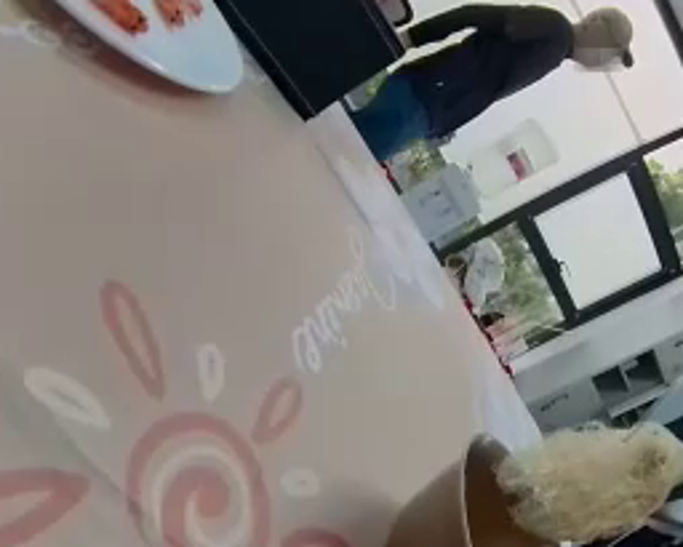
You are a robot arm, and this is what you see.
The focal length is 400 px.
### When you look at this photo, can you tell me which of the two, point <612, 126> or point <412, 249>, is positioned farther away from the camera that took it?
Point <612, 126>

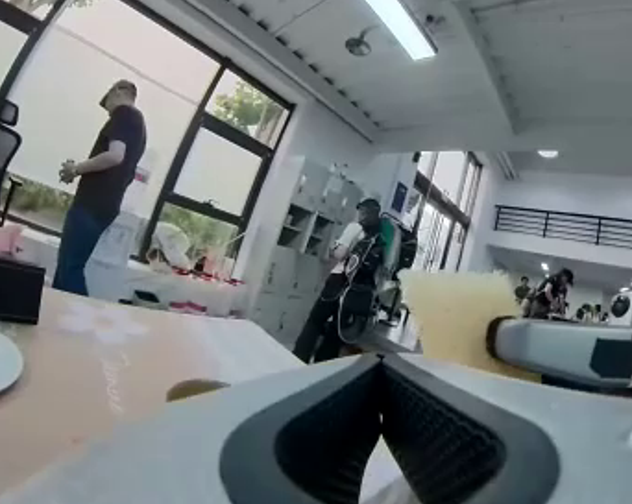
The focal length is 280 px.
### When you look at this photo, can you tell me which of the two, point <481, 139> or point <435, 348>, is positioned farther away from the camera that took it?
Point <481, 139>

